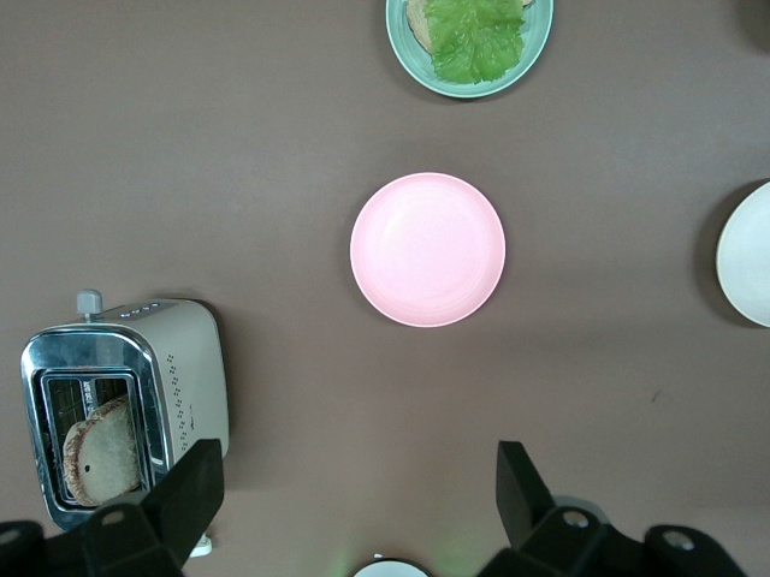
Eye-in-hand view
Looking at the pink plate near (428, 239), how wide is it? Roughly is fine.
~20 cm

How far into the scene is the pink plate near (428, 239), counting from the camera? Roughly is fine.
~62 cm

